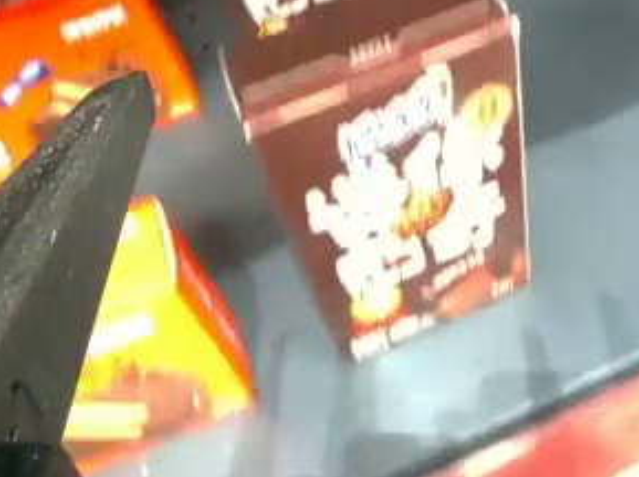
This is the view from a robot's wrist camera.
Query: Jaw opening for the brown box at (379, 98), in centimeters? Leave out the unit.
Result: 8.7
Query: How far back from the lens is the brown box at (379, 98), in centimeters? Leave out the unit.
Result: 21.5
